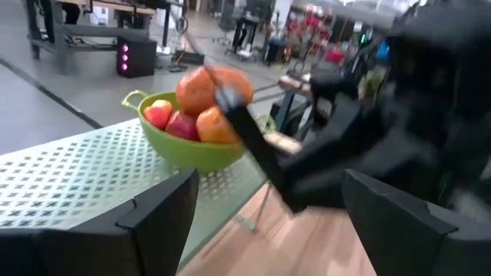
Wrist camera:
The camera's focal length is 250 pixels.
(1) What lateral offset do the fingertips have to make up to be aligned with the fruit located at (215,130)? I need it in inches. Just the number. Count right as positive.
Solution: -1.8
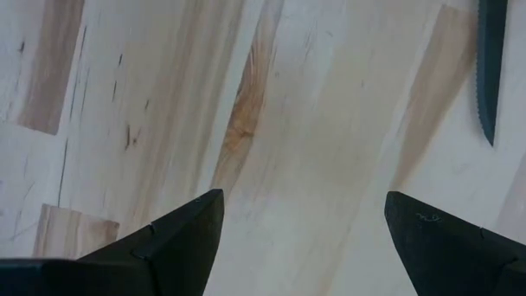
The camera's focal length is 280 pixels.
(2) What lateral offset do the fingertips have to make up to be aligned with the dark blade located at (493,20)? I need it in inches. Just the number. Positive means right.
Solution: 4.3
